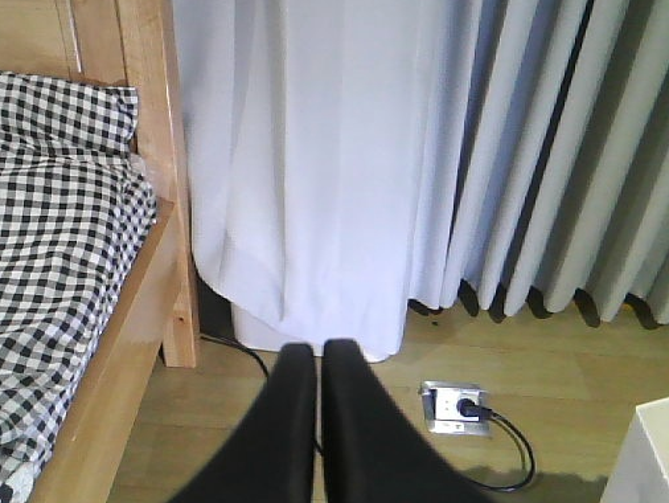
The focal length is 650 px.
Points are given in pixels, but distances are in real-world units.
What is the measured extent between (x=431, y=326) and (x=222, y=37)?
78.8 centimetres

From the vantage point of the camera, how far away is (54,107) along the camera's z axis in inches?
37.21

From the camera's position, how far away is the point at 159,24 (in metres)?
0.915

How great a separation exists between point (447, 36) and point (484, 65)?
110 mm

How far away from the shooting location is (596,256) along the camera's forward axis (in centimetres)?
147.4

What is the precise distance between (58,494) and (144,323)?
312 mm

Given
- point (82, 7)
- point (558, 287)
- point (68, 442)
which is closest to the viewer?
point (68, 442)

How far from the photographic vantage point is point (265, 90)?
1060 mm

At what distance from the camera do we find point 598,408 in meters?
1.336

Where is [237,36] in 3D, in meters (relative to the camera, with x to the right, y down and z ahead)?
(-0.157, -0.348, 1.048)

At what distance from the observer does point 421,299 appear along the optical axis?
4.839ft

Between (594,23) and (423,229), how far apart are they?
0.488 metres

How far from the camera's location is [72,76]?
0.977m

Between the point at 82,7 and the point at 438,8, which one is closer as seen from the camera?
the point at 82,7

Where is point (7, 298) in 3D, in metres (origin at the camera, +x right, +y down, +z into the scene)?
(-0.355, 0.051, 0.710)

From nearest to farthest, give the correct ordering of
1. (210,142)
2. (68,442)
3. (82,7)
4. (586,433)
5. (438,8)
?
(68,442) < (82,7) < (438,8) < (210,142) < (586,433)

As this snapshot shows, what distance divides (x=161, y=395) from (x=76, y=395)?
558 mm

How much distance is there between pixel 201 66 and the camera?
106.2 centimetres

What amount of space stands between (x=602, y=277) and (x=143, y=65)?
106.3 centimetres

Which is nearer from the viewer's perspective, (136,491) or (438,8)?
(438,8)

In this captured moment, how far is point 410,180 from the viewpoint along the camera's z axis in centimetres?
113.9

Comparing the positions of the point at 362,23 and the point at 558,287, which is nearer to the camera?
the point at 362,23

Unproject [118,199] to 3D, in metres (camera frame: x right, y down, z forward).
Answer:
(-0.290, -0.070, 0.872)
